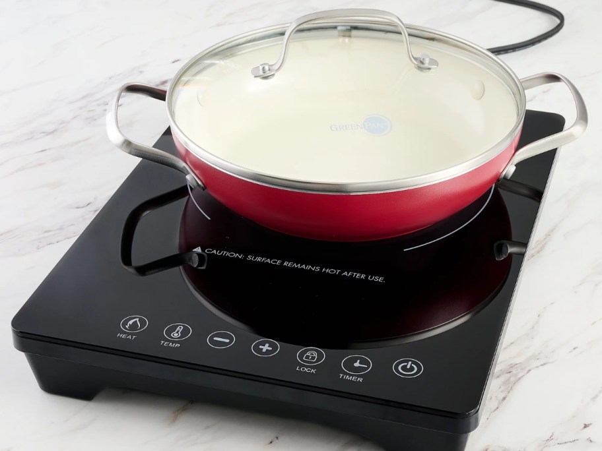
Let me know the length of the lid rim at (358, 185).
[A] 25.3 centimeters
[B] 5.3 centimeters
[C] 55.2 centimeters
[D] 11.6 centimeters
A
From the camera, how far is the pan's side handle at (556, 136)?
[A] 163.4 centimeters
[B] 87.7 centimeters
B
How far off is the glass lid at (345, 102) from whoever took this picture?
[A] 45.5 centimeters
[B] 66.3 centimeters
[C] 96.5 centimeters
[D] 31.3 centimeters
C
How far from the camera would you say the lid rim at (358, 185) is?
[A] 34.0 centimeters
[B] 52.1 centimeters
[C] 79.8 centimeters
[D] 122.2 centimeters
C
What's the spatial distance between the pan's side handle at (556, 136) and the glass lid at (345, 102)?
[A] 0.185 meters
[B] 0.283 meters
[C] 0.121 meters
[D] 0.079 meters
A
